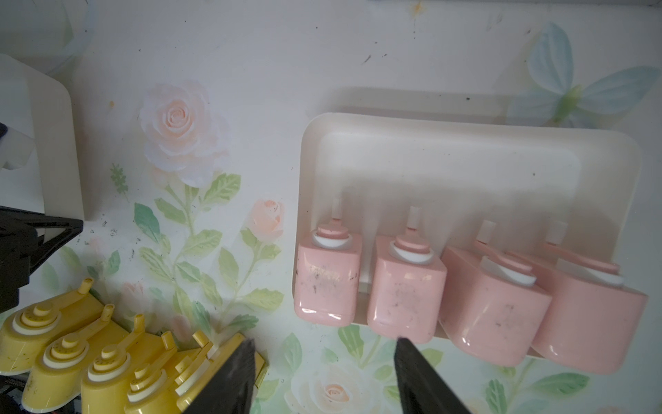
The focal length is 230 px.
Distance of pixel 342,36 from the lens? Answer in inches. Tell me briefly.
From the viewpoint of this photo, pixel 342,36 is 9.2 inches away.

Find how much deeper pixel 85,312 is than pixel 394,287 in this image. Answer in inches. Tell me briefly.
Depth-wise, pixel 85,312 exceeds pixel 394,287 by 5.0 inches.

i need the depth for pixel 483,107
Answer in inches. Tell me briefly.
The depth of pixel 483,107 is 8.9 inches.

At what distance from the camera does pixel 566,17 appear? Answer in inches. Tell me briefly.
The camera sees pixel 566,17 at a depth of 8.1 inches.

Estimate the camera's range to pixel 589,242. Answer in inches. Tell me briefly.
Pixel 589,242 is at a depth of 8.2 inches.

